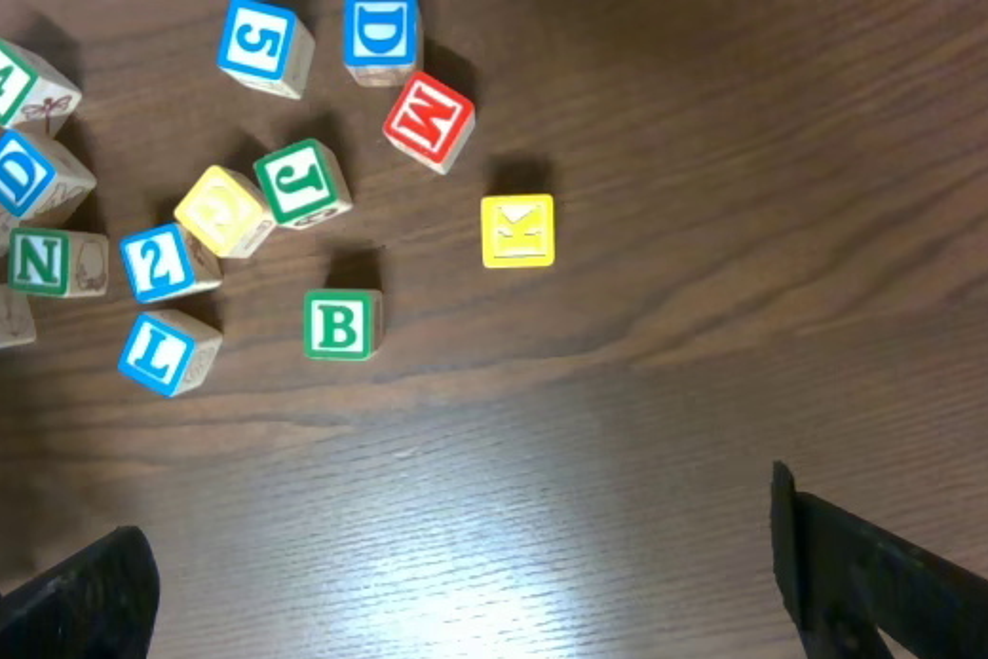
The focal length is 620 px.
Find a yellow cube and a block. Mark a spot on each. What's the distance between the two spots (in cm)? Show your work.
Yellow cube: pixel (221, 211), depth ≈ 27.3 cm
Block: pixel (168, 359), depth ≈ 28.2 cm
Gap across the image ≈ 7.2 cm
Depth gap = 28.2 − 27.3 = 0.9 cm
Distance = √(gap across the image² + depth gap²) = √(7.2² + 0.9²) = 7.3 cm
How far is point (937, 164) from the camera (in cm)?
27.7
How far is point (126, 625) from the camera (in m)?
0.088
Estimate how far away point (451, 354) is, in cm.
30.3
